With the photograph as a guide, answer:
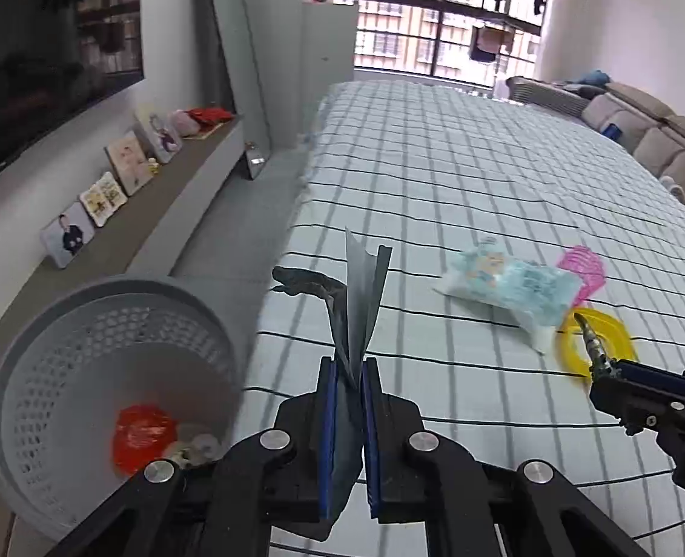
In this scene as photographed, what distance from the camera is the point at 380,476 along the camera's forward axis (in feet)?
0.236

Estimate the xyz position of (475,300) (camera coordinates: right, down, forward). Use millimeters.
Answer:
(115, 19, 306)

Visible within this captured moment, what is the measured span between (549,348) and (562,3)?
13.982 ft

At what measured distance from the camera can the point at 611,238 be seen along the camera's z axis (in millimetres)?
419

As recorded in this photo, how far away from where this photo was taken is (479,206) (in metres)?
0.433

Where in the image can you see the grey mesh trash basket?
[62, 348]

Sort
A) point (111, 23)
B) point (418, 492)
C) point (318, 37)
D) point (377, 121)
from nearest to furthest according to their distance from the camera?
point (418, 492)
point (377, 121)
point (111, 23)
point (318, 37)

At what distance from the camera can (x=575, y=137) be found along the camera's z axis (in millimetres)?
802

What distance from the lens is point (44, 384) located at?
0.928 ft

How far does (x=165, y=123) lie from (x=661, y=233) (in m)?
1.595

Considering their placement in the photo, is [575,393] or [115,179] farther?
[115,179]

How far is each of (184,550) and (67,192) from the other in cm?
118.5

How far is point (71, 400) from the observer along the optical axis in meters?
0.319

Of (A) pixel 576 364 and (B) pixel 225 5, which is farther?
(B) pixel 225 5

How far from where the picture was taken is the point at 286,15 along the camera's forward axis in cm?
176.4

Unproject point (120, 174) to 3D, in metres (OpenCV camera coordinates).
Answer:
(-0.722, -0.336, 1.021)

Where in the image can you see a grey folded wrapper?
(361, 301)

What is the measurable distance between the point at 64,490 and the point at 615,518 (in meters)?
0.465

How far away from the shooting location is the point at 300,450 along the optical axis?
0.257ft

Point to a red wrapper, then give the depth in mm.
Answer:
[142,436], 380 mm
